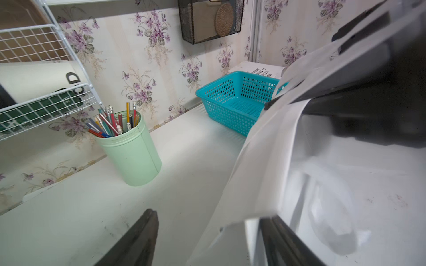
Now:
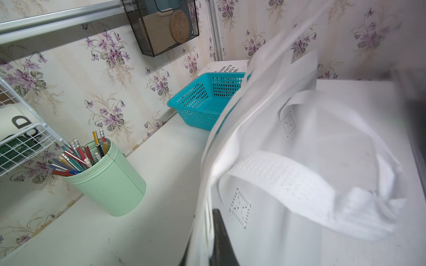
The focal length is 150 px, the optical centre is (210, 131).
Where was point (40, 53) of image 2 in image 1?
[95, 19]
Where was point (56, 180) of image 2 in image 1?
[84, 138]
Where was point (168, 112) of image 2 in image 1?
[192, 100]
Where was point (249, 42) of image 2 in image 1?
[288, 49]
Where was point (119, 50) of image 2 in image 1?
[162, 31]
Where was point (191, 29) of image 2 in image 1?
[234, 24]
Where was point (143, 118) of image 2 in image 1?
[169, 101]
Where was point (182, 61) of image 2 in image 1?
[217, 54]
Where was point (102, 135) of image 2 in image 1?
[134, 108]
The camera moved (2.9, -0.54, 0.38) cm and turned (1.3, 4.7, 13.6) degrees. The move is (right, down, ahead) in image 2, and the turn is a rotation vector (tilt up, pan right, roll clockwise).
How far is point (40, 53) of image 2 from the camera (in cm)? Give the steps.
In image 1: (95, 19)
Lens distortion: small, but non-square pixels can throw off triangulation
Depth ≈ 36.7 cm
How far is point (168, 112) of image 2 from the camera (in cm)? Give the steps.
In image 1: (192, 100)
Lens distortion: small
With the camera's turn undone = (192, 100) rotated by (-1.3, -4.7, -13.6) degrees = (173, 110)
Shift in x = 173 − 168 = 5 px, too small to triangulate
Depth ≈ 69.8 cm
